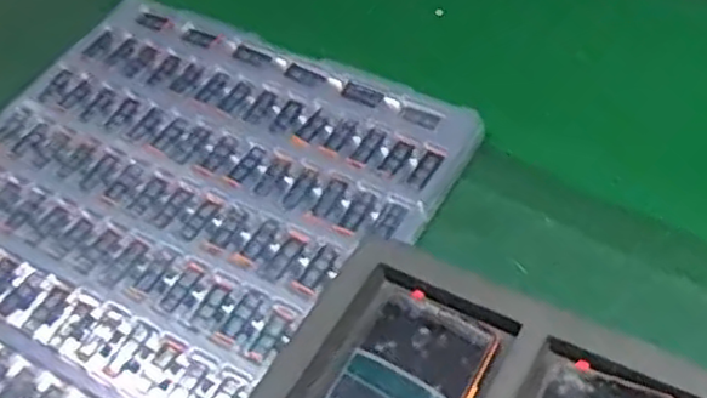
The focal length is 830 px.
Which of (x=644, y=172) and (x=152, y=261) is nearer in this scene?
(x=152, y=261)

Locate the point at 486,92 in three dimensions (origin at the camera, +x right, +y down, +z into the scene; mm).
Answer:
(249, -197, 1513)

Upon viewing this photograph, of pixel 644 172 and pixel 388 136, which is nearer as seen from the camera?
pixel 388 136

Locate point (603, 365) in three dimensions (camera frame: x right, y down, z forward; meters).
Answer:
(0.142, 0.095, 0.457)

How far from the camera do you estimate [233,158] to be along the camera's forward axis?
2.345 ft

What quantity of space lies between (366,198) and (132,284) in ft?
0.609

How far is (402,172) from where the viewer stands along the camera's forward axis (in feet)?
2.169

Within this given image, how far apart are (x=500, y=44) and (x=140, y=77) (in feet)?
2.699

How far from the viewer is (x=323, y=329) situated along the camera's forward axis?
513 millimetres

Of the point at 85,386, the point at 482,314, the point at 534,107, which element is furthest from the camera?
the point at 534,107

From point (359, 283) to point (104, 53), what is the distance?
1.405 ft

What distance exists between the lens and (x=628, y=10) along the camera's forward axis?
145.6 centimetres

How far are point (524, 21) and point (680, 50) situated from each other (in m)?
0.311

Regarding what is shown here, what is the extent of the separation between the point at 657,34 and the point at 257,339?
3.765 ft

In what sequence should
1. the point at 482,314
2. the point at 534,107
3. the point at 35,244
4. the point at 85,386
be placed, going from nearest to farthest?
the point at 482,314, the point at 85,386, the point at 35,244, the point at 534,107

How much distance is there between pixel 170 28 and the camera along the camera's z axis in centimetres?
82.9

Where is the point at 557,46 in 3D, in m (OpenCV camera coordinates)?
(0.377, -0.282, 1.487)

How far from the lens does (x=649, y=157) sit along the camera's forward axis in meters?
1.569

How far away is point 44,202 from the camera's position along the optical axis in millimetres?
732

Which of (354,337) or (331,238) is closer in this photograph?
(354,337)

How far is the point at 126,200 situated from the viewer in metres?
0.715

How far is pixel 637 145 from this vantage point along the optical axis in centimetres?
157.7

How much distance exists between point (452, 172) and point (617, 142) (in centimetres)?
102.9
